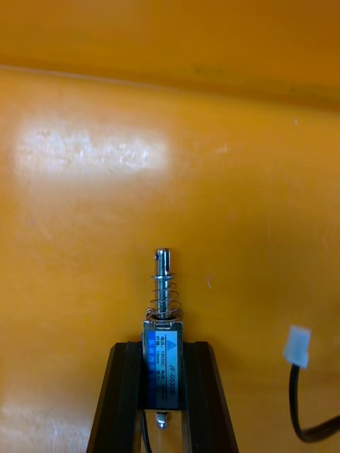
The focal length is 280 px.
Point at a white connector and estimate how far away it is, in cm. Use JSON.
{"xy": [297, 345], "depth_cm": 10.3}
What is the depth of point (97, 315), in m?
0.106
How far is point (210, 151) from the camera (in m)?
0.103
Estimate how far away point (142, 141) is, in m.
0.104
